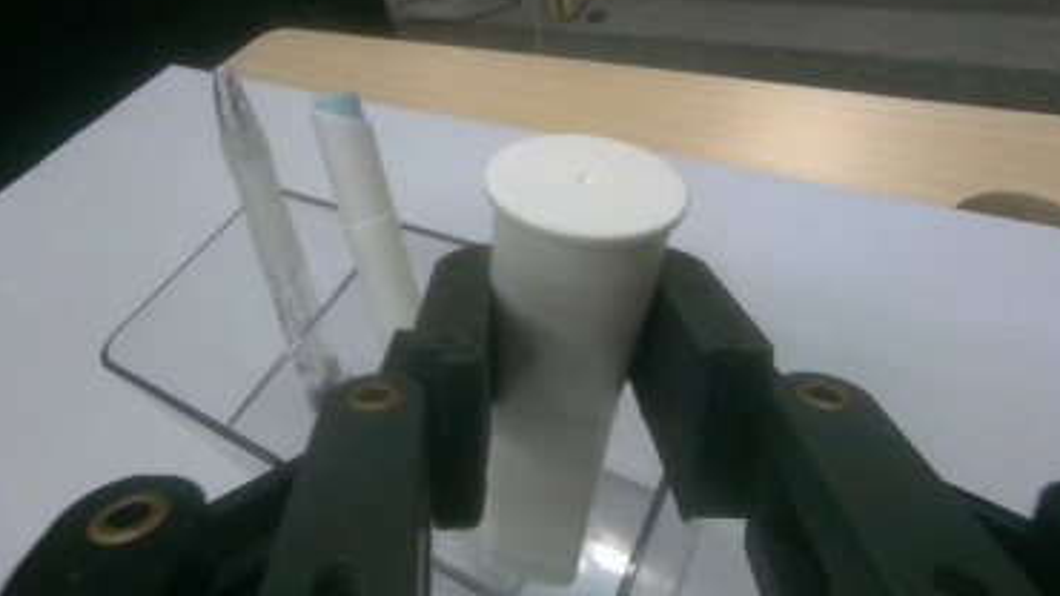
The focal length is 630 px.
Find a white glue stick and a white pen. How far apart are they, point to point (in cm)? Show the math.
White glue stick: pixel (342, 130), depth ≈ 13.4 cm
White pen: pixel (242, 136), depth ≈ 15.9 cm
Offset in the image plane ≈ 3.3 cm
Depth offset = 15.9 - 13.4 = 2.5 cm
Distance = sqrt(offset in the image plane^2 + depth offset^2) = sqrt(3.3^2 + 2.5^2) = 4.1 cm
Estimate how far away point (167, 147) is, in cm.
40.4
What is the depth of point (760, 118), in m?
0.34
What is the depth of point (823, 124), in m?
0.33
